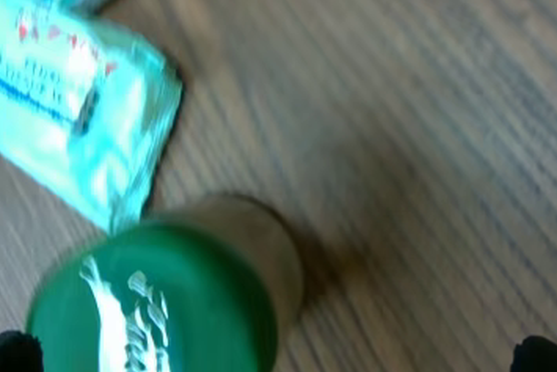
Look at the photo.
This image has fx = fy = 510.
[request] If someone at the camera is told to take the leftmost of the two, which do they pick, the teal packet at [57, 80] or the green lid?
[reply] the teal packet
[request] To spot the teal packet at [57, 80] near the beginning of an edge-to-edge sweep of the photo, should the sweep begin at the left or right edge?
[reply] left
[request] Which side of the photo, top or bottom, should a crop start from so that the green lid disappears before the teal packet at [57, 80]?
[reply] bottom
[request] If fog creeps into the image from the bottom edge, which of the green lid or the teal packet at [57, 80] is swallowed first?
[reply] the green lid
[request] If this photo were converted to a disparity image with closer points shown lighter, which would be darker, the green lid or the teal packet at [57, 80]?
[reply] the teal packet
[request] To hold on to the green lid with a single half-width crop, which side should I cut away, left or right?
[reply] right
